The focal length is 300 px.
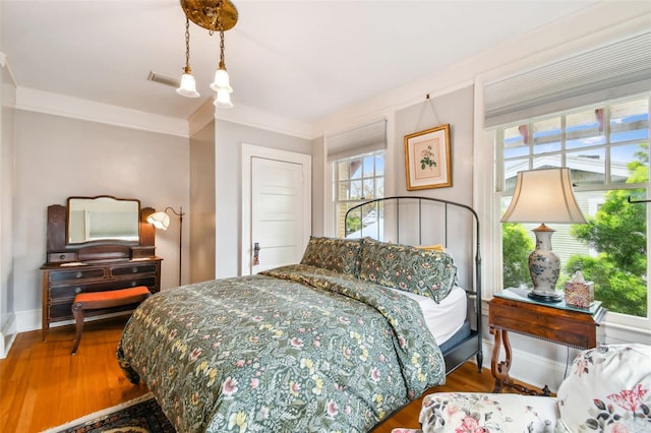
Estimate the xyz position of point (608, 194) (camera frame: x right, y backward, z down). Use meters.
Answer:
(1.75, -1.83, -0.14)

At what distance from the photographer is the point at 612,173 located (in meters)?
1.80

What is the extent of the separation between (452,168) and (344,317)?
1749 mm

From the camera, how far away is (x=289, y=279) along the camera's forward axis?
2236mm

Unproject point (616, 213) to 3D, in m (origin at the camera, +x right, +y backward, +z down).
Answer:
(1.78, -1.81, -0.02)

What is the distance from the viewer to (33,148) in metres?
3.11

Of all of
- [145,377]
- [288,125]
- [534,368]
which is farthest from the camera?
[288,125]

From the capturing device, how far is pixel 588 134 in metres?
1.90

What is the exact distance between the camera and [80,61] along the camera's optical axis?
2.48 m

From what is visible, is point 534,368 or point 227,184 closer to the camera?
point 534,368

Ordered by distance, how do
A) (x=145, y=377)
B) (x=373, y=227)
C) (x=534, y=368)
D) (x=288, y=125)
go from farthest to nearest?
(x=288, y=125)
(x=373, y=227)
(x=534, y=368)
(x=145, y=377)

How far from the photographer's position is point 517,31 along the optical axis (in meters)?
2.05

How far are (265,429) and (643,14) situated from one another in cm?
280

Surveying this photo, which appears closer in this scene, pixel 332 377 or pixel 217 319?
pixel 332 377

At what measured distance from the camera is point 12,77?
107 inches

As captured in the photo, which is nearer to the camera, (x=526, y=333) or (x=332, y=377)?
(x=332, y=377)

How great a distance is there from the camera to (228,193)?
3344 millimetres

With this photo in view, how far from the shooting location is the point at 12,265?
295 cm

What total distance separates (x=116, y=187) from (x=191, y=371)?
10.7 ft

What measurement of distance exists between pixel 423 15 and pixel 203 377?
2.33m

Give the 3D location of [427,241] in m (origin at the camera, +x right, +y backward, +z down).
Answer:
(0.94, -2.72, 0.23)

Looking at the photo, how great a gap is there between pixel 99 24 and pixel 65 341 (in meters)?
2.81

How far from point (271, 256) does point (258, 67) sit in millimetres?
2074
